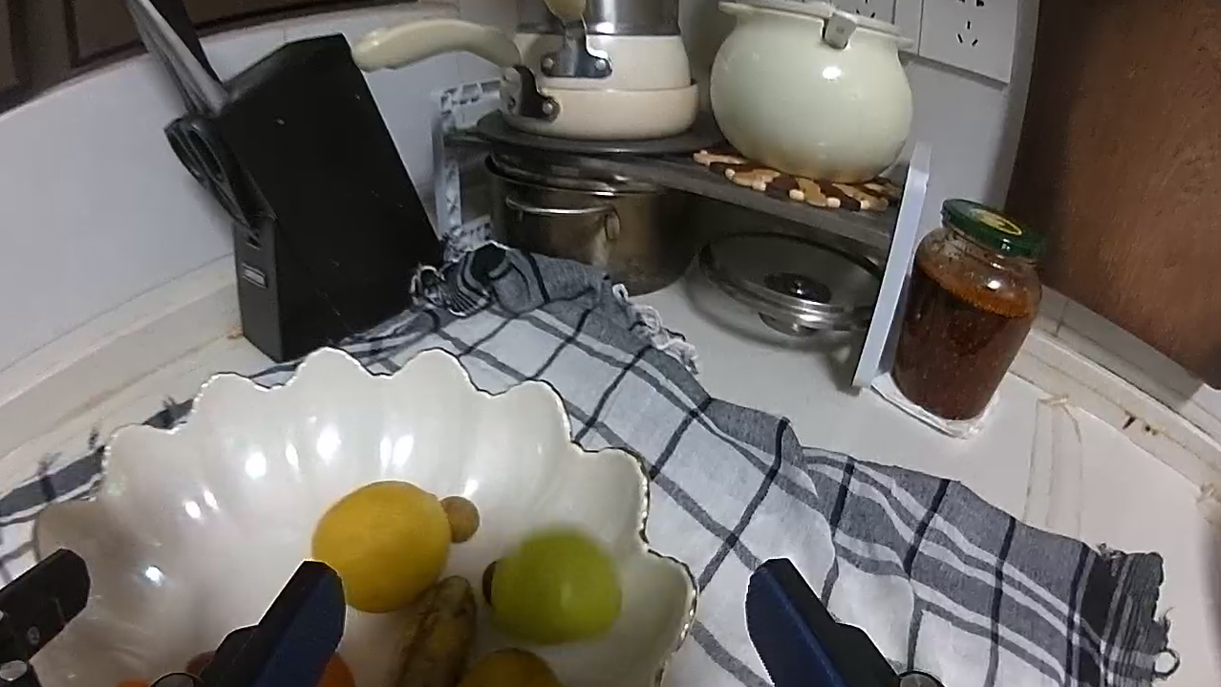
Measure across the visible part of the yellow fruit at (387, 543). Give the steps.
Actual span ≈ 5.0 cm
Edge pixels: (350, 493), (422, 591)
Apparent span = √((422 − 350)² + (591 − 493)²) = 122 px
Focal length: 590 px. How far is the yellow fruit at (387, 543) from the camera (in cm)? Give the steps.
Distance = focal length × actual span / apparent span = 590 × 5.0 / 122 = 24.2 cm
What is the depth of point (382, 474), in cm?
29.9
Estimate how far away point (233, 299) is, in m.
0.452
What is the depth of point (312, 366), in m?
0.301
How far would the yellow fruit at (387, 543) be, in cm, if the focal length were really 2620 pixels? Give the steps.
Distance = focal length × actual span / apparent span = 2620 × 5.0 / 122 = 107.4 cm
